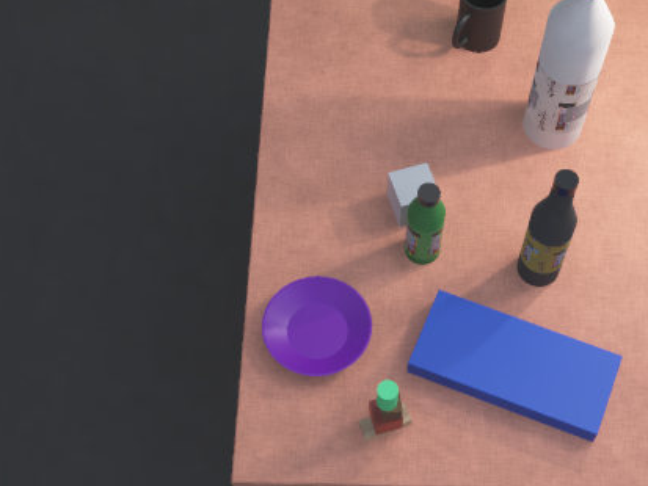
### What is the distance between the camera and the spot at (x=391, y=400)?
roughly 132 centimeters

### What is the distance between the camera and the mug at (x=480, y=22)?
roughly 166 centimeters

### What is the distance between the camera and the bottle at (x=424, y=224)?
roughly 144 centimeters

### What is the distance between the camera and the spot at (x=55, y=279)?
roughly 223 centimeters

